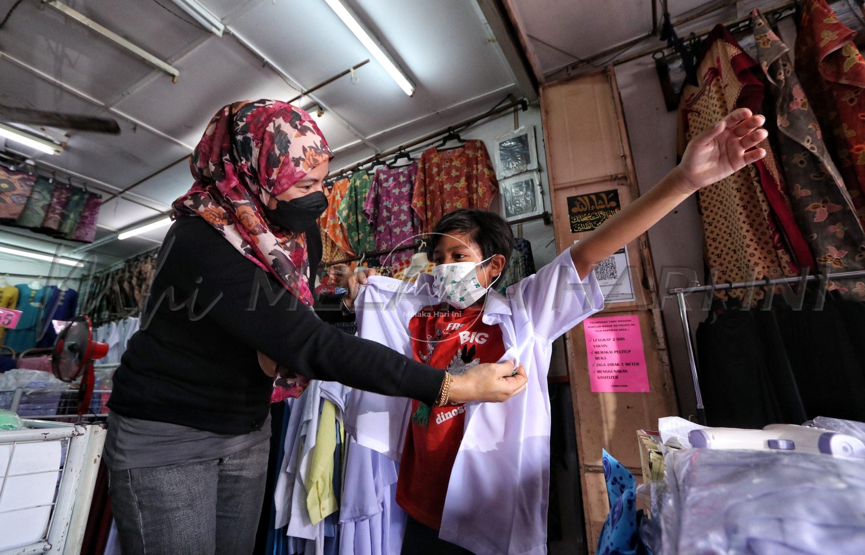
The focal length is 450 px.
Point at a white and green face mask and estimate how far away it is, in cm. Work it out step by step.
Location: (459, 283)
Endpoints: (433, 283), (494, 282)
Size in pixels = √((494 − 433)² + (283 − 282)²) = 61 px
Real size ≈ 12.8 cm
Depth = focal length × real size ÷ size in pixels = 450 × 12.8 ÷ 61 = 94.4 cm
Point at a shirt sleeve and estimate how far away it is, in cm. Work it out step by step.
Location: (288, 322)
Endpoints: (169, 255), (431, 403)
Size in pixels = √((431 − 169)² + (403 − 255)²) = 301 px
Real size ≈ 45.9 cm
Depth = focal length × real size ÷ size in pixels = 450 × 45.9 ÷ 301 = 68.6 cm
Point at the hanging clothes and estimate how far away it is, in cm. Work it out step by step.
Location: (740, 191)
Endpoints: (714, 28), (756, 298)
Size in pixels = √((756 − 714)² + (298 − 28)²) = 273 px
Real size ≈ 78.9 cm
Depth = focal length × real size ÷ size in pixels = 450 × 78.9 ÷ 273 = 130.1 cm
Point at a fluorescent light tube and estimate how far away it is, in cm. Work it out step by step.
Location: (144, 228)
Endpoints: (117, 237), (170, 219)
Size in pixels = √((170 − 117)² + (237 − 219)²) = 56 px
Real size ≈ 45.4 cm
Depth = focal length × real size ÷ size in pixels = 450 × 45.4 ÷ 56 = 364.8 cm
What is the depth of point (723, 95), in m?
1.361
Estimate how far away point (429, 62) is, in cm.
187.8
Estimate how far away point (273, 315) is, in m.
0.692
